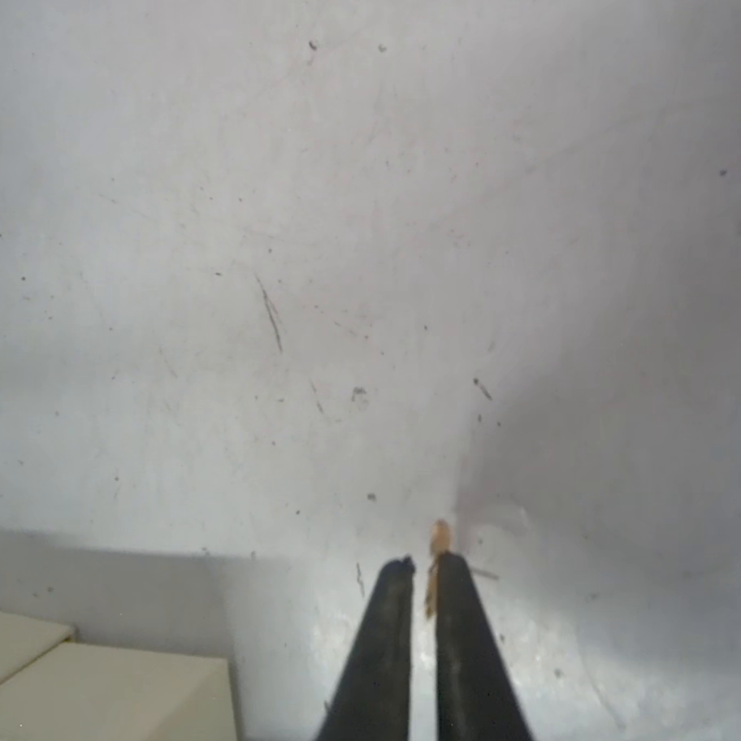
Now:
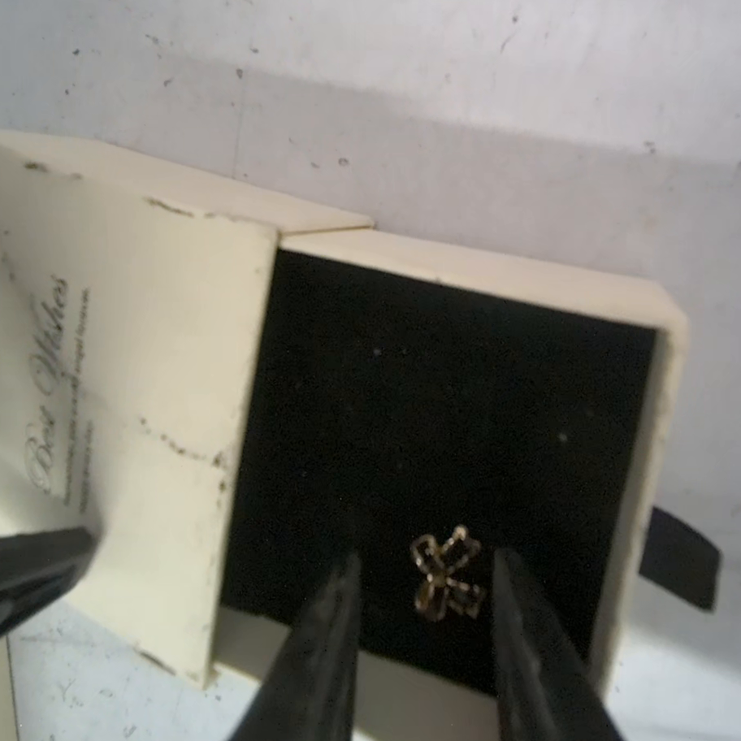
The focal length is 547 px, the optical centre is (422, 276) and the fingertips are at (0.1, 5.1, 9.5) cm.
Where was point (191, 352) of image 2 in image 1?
out of view
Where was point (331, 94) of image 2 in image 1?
[34, 540]
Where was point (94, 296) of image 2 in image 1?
out of view
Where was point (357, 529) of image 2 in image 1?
out of view
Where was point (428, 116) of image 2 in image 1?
[88, 547]
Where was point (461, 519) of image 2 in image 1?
out of view
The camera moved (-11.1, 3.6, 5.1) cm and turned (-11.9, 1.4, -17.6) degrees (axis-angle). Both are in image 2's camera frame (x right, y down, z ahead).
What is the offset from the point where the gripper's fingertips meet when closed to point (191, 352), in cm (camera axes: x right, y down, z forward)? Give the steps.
Same point in image 1: out of view, so can't triangulate
Depth by eye ≈ 8.9 cm
Right of the camera = (x - centre x) × depth / focal length = (191 - 422) × 8.9 / 547 = -3.8 cm
Down from the camera = (y - centre y) × depth / focal length = (352 - 276) × 8.9 / 547 = 1.2 cm
Offset = (right, down, depth) - fingertips = (-3.8, 1.2, 8.9) - (0.1, 5.1, 9.5) = (-3.9, -3.9, -0.6) cm
If I closed now, would that point be between the fingertips? no
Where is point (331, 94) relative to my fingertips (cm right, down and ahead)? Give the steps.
Same point in image 1: (34, 540)
Lens distortion: small
With the camera's turn undone = (34, 540) rotated by (11.9, -1.4, 17.6) degrees = (-8, 293)
Shift in x = -8 - 331 = -339 px
Pixels from centre = -8 - 422 = -430 px
Depth = (focal length × move right - pixels from centre × move ahead) / shift = (547 × (-11.1) - (-430) × 5.1) / (-339) = (-6071.7 - (-2193)) / (-339) = -3878.7 / (-339) = 11.4 cm
Right of the camera ≈ -1.9 cm
Down from the camera ≈ -3.5 cm
Offset = (right, down, depth) - fingertips = (-1.9, -3.5, 11.4) - (0.1, 5.1, 9.5) = (-2.0, -8.6, 1.9) cm
If I closed now, would that point be between the fingertips? no
